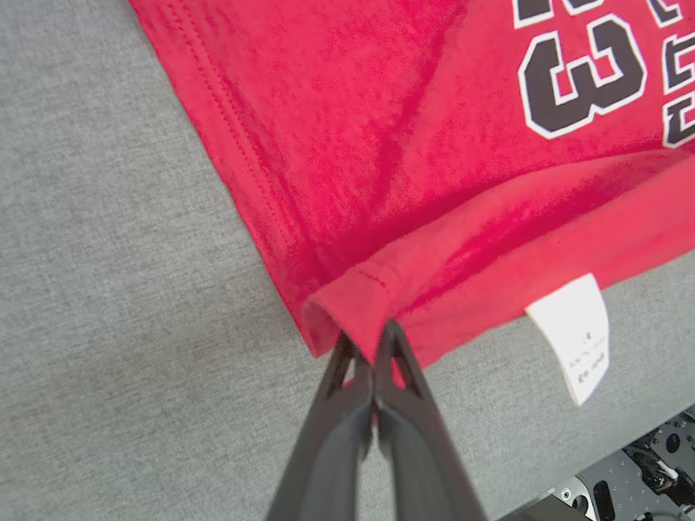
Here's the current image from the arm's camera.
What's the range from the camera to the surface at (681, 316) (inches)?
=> 9.1 inches
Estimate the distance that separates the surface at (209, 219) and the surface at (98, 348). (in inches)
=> 2.3 inches
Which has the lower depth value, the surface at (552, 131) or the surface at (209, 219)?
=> The surface at (209, 219)
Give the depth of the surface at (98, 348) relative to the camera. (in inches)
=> 6.2 inches
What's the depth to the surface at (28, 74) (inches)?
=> 6.1 inches
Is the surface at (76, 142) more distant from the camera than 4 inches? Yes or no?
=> Yes
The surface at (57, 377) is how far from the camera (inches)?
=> 6.1 inches
